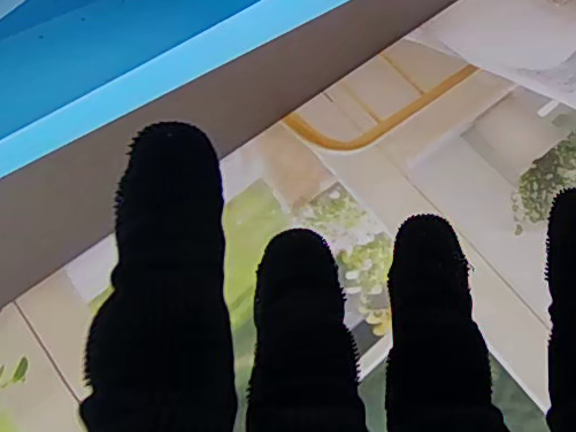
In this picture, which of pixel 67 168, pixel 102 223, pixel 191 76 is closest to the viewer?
pixel 191 76

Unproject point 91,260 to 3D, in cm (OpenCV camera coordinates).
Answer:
(-15.4, 3.3, 56.3)

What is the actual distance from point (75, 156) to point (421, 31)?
33.3 cm

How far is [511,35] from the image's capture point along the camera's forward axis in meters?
0.561

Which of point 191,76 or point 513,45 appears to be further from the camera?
point 513,45

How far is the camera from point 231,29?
28.0 centimetres

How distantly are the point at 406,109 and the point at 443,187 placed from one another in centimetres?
8.1

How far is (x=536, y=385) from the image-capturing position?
19.32 inches

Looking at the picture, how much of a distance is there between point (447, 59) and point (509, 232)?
17.5cm

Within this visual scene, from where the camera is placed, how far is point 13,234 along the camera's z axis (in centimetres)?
46.3

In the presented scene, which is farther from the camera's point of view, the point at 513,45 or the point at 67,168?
the point at 513,45

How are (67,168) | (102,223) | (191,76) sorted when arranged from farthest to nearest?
1. (102,223)
2. (67,168)
3. (191,76)

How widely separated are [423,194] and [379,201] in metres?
0.039

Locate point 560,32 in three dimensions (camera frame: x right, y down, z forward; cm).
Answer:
(26.1, -17.5, 55.4)

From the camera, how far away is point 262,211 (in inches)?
21.83

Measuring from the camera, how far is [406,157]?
0.549m

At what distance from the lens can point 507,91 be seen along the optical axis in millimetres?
553

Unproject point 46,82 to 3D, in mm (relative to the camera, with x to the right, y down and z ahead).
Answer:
(-92, -54, 264)

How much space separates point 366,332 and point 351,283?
4.1 centimetres

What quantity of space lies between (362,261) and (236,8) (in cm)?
30.0

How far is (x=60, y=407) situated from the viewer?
53.4 centimetres

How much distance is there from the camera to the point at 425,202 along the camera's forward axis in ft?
1.762
